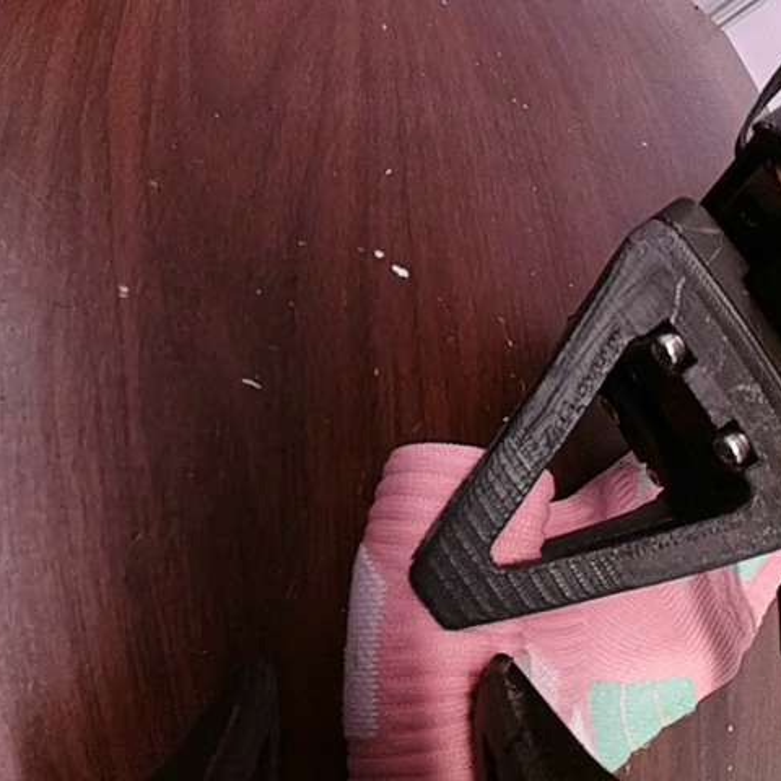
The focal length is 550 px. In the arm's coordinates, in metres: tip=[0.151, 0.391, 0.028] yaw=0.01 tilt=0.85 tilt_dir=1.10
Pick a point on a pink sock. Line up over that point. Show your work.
Pink sock: pixel (625, 663)
Where the gripper would land: (371, 680)
Offset right in the picture ≈ 0.079 m
Offset up in the picture ≈ -0.010 m (measured parallel to the ground, though from here the point appears above the landing spot)
Picture right, in the arm's axes = (cos(yaw), sin(yaw)) = (cos(0.01), sin(0.01)) = (1.000, 0.010)
Picture up, in the arm's axes = (-sin(yaw), cos(yaw)) = (-0.010, 1.000)
Move = offset right × picture right + offset up × picture up = 0.079 × (1.000, 0.010) + (-0.010) × (-0.010, 1.000) = (0.079, -0.009) m
New position = tip + move = (0.151, 0.391) + (0.079, -0.009) = (0.230, 0.382) m
Distance to move = √(0.079² + (-0.009)²) = 0.080 m
Lined up before the move (within 0.02 m)? 0.080 ≥ 0.02, so no
